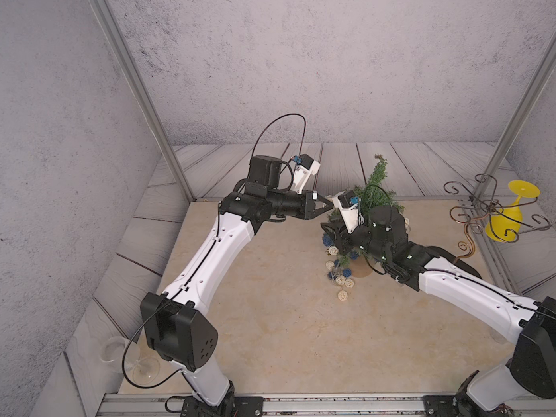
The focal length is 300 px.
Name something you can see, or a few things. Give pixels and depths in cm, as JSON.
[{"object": "black metal glass rack", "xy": [481, 198], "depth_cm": 124.2}]
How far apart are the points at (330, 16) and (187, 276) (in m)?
0.741
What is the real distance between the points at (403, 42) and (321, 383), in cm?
95.5
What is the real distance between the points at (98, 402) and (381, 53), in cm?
119.3
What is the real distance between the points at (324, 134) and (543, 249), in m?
0.783
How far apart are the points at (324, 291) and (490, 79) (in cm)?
83.2
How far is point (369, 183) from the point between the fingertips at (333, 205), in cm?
10.9
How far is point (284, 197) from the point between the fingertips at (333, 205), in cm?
14.0
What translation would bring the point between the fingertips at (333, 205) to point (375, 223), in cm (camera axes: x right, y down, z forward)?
7.6, 4.3, -14.9
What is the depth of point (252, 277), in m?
1.012
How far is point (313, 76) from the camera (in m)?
0.908
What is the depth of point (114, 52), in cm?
81.7
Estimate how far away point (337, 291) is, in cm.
95.8
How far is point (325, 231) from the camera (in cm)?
75.0
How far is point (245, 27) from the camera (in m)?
0.807
